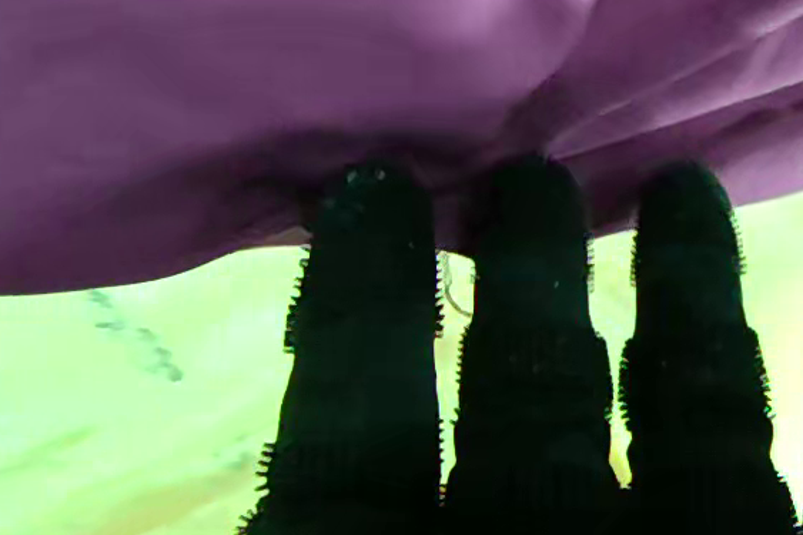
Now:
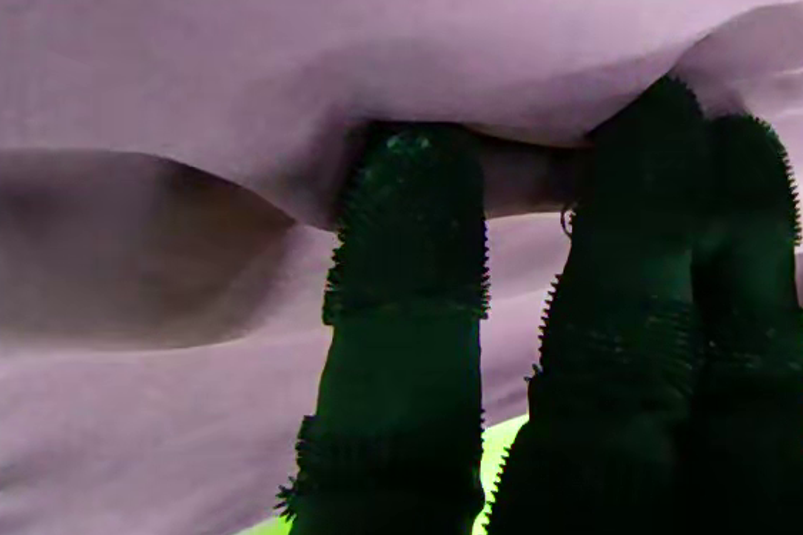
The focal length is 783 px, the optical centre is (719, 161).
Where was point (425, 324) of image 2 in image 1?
on the gripper
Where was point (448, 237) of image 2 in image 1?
on the gripper
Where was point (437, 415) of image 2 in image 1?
on the gripper
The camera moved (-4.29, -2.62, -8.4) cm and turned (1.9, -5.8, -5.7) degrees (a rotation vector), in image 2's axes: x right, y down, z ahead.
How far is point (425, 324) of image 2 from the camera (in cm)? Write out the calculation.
Same point in image 1: it moves with the camera, so can't triangulate
Depth ≈ 9.0 cm
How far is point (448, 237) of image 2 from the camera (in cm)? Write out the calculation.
Same point in image 1: it moves with the camera, so can't triangulate
Depth ≈ 9.7 cm
